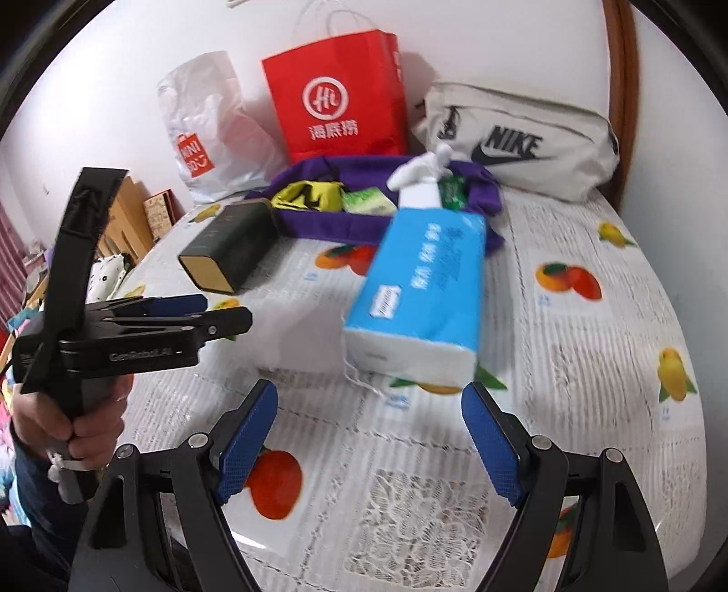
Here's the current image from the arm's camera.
<question>Jaw opening for the blue tissue pack at column 413, row 323? Tell me briefly.</question>
<answer>About 8.1 cm.</answer>
<question>Please report the distance between the lens and the Nike bag at column 544, row 146. Tell me briefly.</question>
<answer>Roughly 31.4 cm from the viewpoint.</answer>
